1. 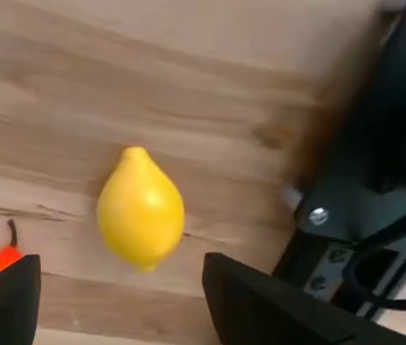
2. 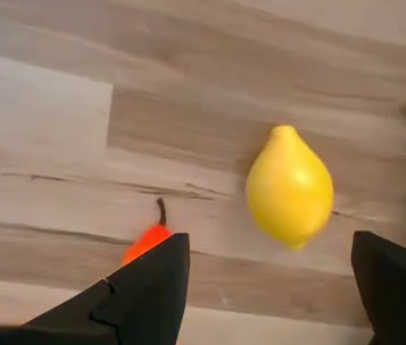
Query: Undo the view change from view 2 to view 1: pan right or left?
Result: left
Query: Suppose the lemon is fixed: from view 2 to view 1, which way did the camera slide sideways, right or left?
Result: right
